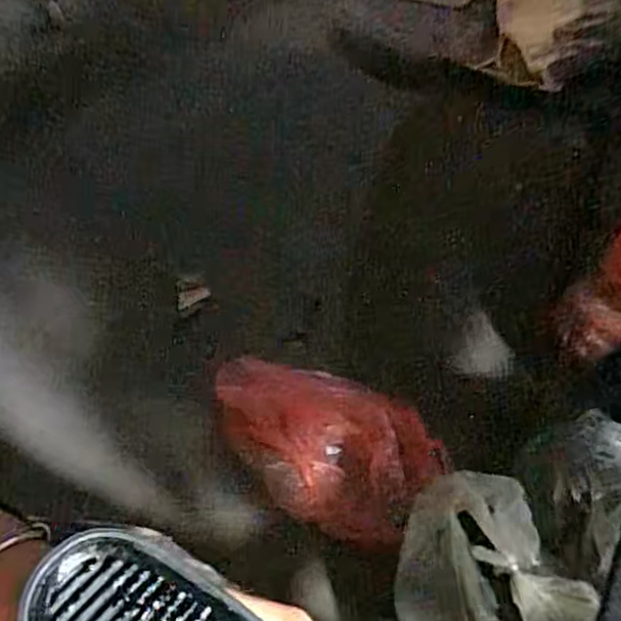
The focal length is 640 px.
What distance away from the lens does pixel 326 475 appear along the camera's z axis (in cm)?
86.4

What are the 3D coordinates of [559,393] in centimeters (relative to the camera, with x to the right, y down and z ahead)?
(34.1, 11.5, 89.5)

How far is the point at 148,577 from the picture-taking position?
22.9 centimetres

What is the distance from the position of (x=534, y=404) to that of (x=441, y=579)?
338 millimetres

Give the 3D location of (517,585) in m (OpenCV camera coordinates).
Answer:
(0.194, 0.260, 0.612)

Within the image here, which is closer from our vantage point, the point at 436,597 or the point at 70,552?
the point at 70,552

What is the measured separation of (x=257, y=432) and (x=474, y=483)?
1.029 ft

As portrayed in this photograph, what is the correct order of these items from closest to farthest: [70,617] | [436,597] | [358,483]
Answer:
1. [70,617]
2. [436,597]
3. [358,483]

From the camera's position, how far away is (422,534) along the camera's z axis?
696 millimetres

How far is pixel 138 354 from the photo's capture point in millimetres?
909

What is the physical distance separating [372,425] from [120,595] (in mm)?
656

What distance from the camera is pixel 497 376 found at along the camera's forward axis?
2.958 feet

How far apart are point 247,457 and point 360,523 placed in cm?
17.7

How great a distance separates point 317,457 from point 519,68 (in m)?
1.064

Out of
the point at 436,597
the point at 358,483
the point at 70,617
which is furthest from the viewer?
the point at 358,483

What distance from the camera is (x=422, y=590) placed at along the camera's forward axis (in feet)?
2.154

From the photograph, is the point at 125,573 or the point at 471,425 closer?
the point at 125,573

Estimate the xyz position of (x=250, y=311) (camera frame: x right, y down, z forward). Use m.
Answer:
(-0.088, 0.002, 0.920)

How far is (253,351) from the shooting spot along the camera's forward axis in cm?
94.3

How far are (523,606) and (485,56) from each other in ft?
4.109

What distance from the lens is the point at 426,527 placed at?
2.286 ft

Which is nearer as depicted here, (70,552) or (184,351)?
(70,552)

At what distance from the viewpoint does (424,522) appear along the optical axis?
701mm
